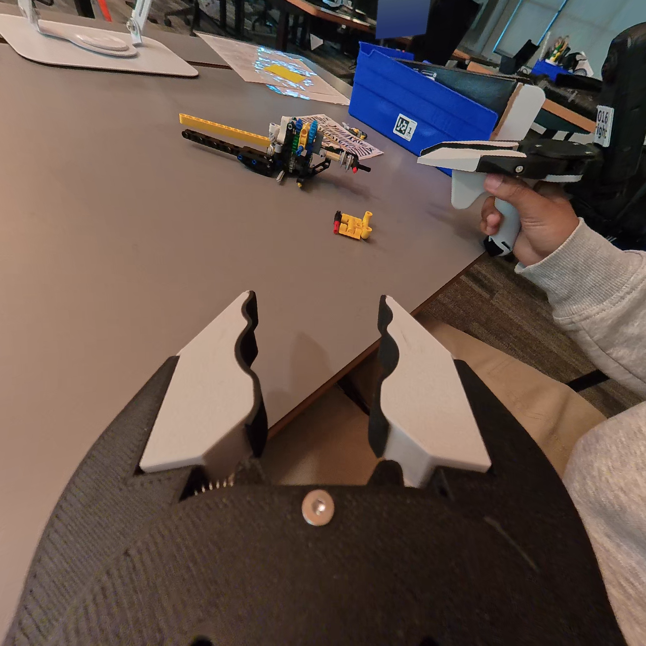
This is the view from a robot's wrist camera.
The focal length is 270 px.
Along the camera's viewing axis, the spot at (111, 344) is 0.159 m out.
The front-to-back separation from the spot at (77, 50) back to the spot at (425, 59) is 1.598 m.
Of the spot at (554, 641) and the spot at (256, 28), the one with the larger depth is the spot at (256, 28).
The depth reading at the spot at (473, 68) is 1.330 m.
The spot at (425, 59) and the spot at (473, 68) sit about 0.927 m from each other.
